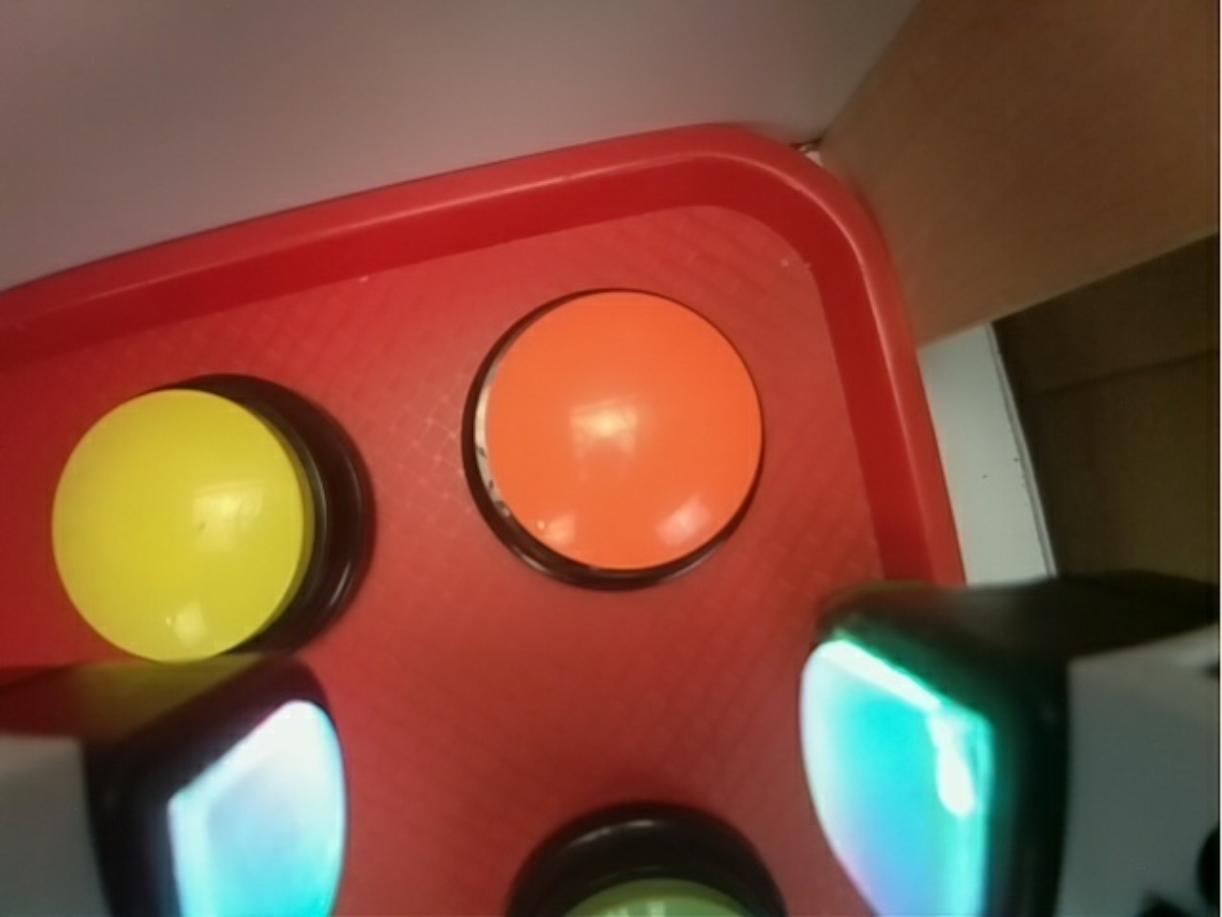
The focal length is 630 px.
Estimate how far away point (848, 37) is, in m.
0.157
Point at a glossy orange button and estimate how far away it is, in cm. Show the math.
Location: (617, 430)
Opposite edges: (470, 435), (760, 435)
Apparent span = 760 - 470 = 290 px
True span: about 7.3 cm
Distance = focal length * true span / apparent span = 630 * 7.3 / 290 = 15.9 cm
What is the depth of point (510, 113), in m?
0.164
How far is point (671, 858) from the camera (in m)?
0.171
